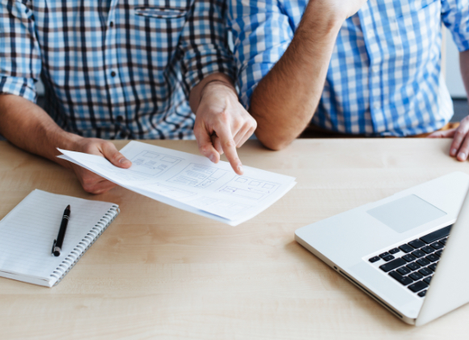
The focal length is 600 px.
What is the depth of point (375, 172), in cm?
107.2
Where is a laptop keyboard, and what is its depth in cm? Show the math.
Pixel: (415, 261)
Edges: (390, 277), (451, 226)
Apparent span = √((451 − 390)² + (277 − 226)²) = 80 px
Actual span ≈ 10.8 cm
Depth = focal length × actual span / apparent span = 600 × 10.8 / 80 = 81.0 cm
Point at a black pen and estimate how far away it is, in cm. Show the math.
Pixel: (61, 233)
Edges: (55, 255), (69, 205)
Apparent span = √((69 − 55)² + (255 − 205)²) = 52 px
Actual span ≈ 7.5 cm
Depth = focal length × actual span / apparent span = 600 × 7.5 / 52 = 86.5 cm
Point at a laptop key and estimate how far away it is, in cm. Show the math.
Pixel: (437, 235)
Edges: (423, 240), (452, 226)
Apparent span = √((452 − 423)² + (240 − 226)²) = 32 px
Actual span ≈ 4.7 cm
Depth = focal length × actual span / apparent span = 600 × 4.7 / 32 = 88.1 cm
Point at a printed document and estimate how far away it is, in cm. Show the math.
Pixel: (191, 181)
Edges: (60, 155), (281, 196)
Apparent span = √((281 − 60)² + (196 − 155)²) = 225 px
Actual span ≈ 35.3 cm
Depth = focal length × actual span / apparent span = 600 × 35.3 / 225 = 94.1 cm
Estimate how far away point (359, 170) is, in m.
1.08
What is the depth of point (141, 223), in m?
0.94
